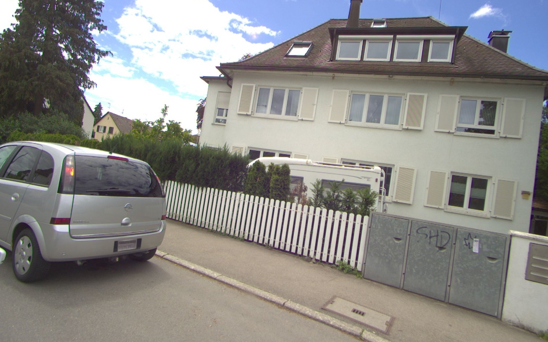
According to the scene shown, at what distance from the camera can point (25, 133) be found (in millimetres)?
15546

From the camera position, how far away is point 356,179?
8.76 meters

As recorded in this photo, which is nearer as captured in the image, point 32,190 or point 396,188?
point 32,190

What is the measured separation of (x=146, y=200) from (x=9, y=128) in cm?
1682

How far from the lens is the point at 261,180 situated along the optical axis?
277 inches

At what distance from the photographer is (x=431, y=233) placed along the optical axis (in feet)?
15.7

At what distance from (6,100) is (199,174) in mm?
16735

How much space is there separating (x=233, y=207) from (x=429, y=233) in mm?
4235

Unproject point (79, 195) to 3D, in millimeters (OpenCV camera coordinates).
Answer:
(-2210, 269, 3240)

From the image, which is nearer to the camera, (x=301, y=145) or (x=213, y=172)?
(x=213, y=172)

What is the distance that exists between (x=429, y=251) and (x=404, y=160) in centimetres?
754

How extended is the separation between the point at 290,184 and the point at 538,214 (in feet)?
53.8

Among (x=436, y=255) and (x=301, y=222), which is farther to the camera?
(x=301, y=222)

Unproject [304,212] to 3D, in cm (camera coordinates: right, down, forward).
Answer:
(67, 86, 616)

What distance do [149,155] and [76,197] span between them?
571cm

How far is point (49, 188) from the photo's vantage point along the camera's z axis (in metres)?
3.31

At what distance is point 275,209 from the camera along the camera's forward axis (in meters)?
6.64

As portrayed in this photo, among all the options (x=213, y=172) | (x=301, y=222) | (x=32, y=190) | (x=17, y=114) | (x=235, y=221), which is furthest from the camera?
(x=17, y=114)

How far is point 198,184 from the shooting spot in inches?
300

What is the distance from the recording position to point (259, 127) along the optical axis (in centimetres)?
1354

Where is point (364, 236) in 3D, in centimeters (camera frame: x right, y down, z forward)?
(172, 120, 537)

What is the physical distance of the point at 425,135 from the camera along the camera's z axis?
11445mm

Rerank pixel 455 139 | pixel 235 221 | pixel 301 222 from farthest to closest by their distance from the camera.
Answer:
pixel 455 139 > pixel 235 221 > pixel 301 222
